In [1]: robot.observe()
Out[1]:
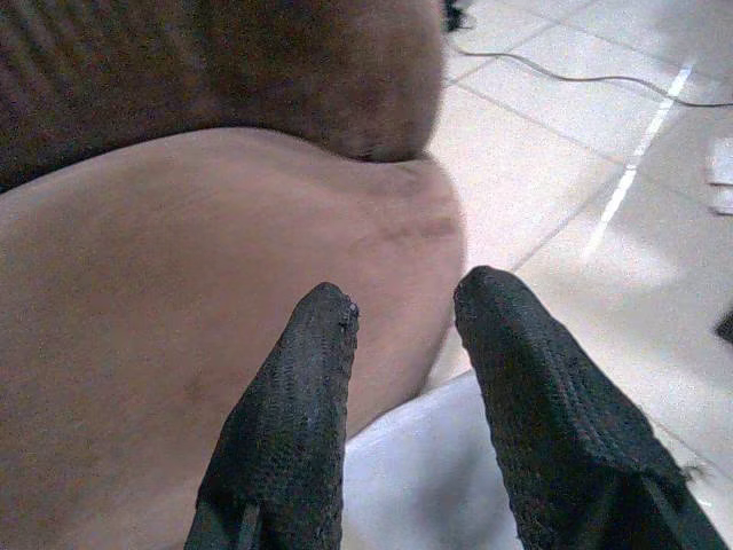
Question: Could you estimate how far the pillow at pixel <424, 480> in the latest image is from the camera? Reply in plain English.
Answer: About 41.3 cm.

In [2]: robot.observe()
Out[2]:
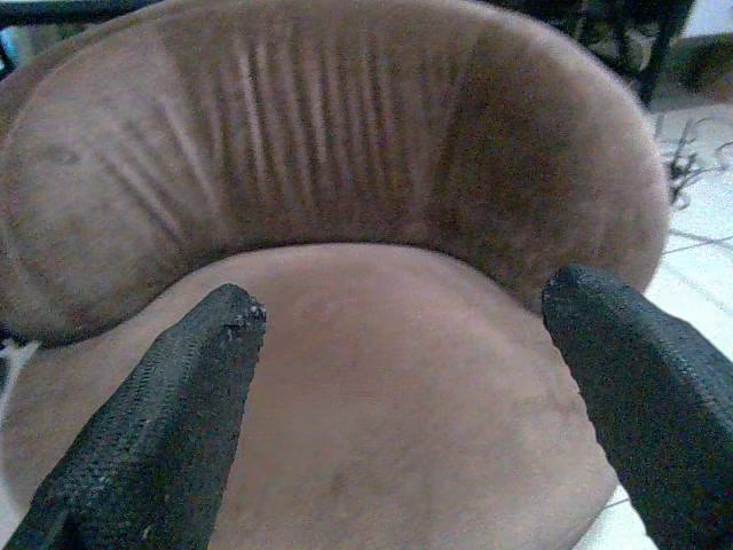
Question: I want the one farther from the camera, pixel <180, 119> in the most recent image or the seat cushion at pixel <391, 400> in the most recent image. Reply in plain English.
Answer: The more distant is pixel <180, 119> in the most recent image.

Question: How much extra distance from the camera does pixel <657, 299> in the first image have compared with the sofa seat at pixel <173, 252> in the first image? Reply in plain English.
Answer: 42.8 cm.

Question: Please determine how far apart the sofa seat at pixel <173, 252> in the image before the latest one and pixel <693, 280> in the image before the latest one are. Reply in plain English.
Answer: Approximately 97.2 cm.

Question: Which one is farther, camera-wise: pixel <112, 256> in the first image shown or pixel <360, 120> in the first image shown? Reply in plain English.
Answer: Pixel <360, 120> in the first image shown.

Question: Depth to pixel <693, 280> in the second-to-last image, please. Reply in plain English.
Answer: Around 94.0 cm.

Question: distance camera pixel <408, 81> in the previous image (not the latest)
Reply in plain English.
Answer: Roughly 53.4 cm.

